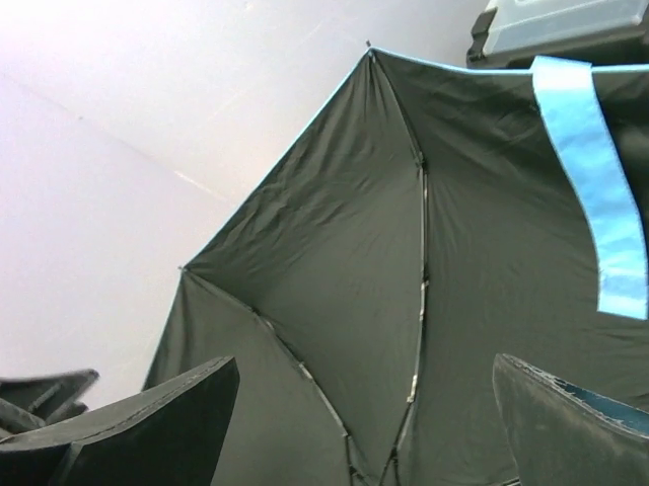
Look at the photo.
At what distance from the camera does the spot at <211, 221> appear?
0.974m.

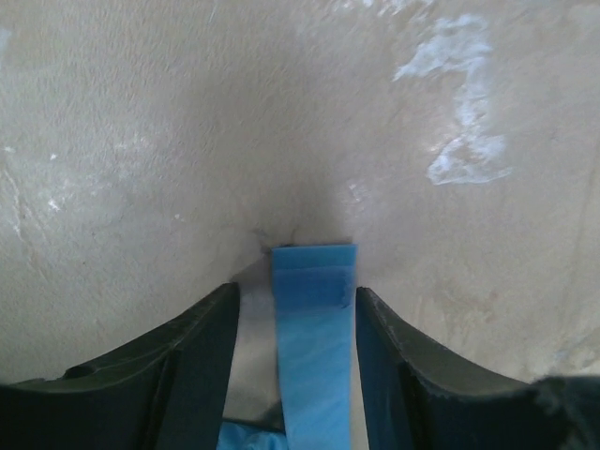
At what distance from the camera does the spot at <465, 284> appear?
0.164m.

